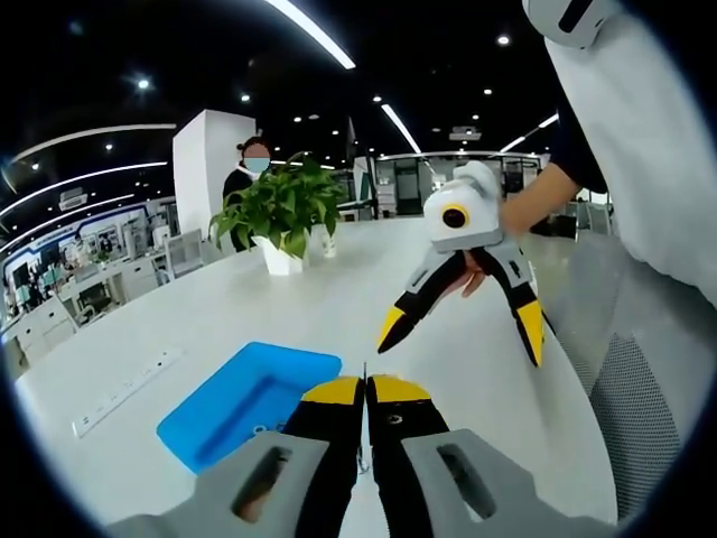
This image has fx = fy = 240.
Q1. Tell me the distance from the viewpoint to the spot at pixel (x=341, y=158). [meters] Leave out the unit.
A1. 5.105

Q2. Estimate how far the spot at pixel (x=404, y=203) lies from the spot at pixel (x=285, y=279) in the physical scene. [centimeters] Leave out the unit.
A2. 517.6

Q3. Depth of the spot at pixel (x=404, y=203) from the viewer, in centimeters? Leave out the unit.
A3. 540.2

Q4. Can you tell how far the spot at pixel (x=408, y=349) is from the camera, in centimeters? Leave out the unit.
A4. 29.8

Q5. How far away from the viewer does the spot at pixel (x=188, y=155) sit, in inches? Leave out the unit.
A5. 94.3

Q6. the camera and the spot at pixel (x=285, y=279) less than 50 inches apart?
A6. Yes.

